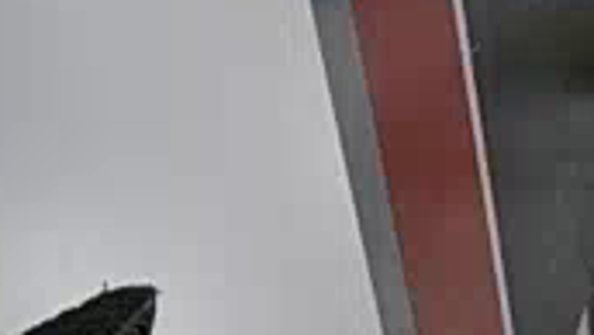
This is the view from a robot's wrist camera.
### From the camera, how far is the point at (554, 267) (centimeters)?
395.0 centimeters

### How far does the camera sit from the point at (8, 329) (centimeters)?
31.2 centimeters

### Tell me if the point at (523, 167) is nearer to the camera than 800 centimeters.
Yes

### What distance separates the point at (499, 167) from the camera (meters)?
3.279 meters

